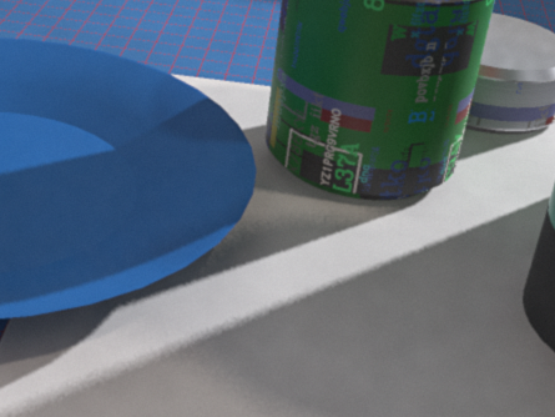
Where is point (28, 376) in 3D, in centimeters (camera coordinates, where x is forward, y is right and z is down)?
(33.0, -7.9, 5.3)

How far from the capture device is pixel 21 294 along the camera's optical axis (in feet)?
1.124

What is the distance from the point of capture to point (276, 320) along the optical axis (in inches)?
14.58

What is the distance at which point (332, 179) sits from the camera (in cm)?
44.1

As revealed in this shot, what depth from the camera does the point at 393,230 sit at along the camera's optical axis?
1.414 feet

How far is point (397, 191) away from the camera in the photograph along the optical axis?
0.443 m

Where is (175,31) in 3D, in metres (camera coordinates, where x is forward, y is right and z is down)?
(0.585, -0.058, -0.100)

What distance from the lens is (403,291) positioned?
395mm

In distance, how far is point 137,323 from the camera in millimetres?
359

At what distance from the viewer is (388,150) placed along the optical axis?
430 millimetres

